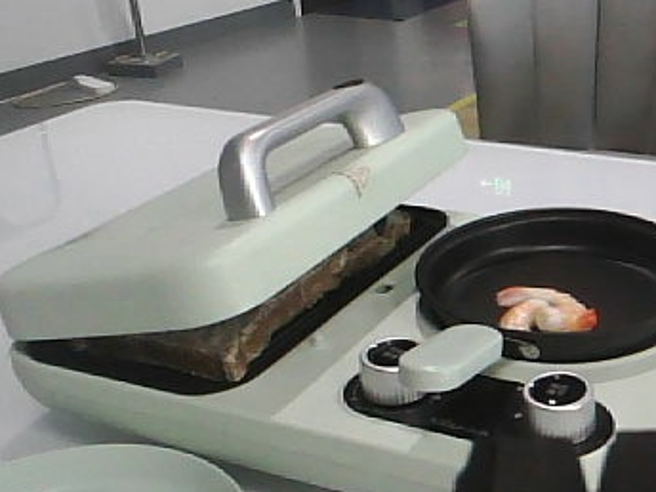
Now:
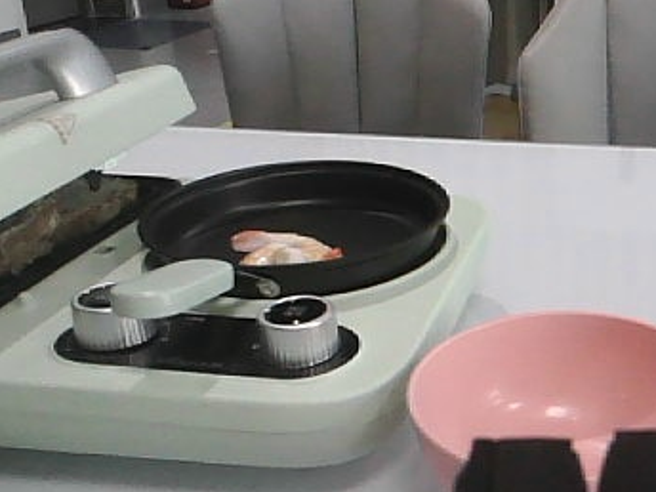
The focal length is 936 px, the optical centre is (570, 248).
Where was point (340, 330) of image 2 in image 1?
[597, 408]
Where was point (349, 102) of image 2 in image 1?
[587, 98]
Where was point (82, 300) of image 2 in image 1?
[371, 355]
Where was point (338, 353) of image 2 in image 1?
[594, 434]
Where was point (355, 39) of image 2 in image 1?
[597, 35]
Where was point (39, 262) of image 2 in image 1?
[328, 296]
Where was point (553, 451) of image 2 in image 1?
on the gripper
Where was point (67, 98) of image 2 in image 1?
[362, 147]
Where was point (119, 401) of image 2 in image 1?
[398, 459]
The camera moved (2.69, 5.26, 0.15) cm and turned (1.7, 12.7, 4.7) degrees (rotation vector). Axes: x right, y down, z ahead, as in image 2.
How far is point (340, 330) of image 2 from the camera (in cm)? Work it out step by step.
Same point in image 1: (597, 408)
Lens distortion: small
With the camera's turn undone = (597, 408) rotated by (-1.7, -12.7, -4.7) degrees = (402, 446)
Disparity in y = 446 - 330 = 116 px
Pixels from centre = 446 - 248 = 198 px
Depth = (focal length * move down - pixels from centre * move ahead) / disparity = (936 * 5.26 - 198 * 0.15) / 116 = (4923.36 - 29.7) / 116 = 4893.66 / 116 = 42.2 cm
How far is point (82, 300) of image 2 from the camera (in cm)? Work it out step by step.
Same point in image 1: (371, 355)
Lens distortion: small
With the camera's turn undone = (371, 355) rotated by (-1.7, -12.7, -4.7) degrees = (150, 419)
Disparity in y = 419 - 300 = 119 px
Pixels from centre = 419 - 248 = 171 px
Depth = (focal length * move down - pixels from centre * move ahead) / disparity = (936 * 5.26 - 171 * 0.15) / 119 = (4923.36 - 25.65) / 119 = 4897.71 / 119 = 41.2 cm
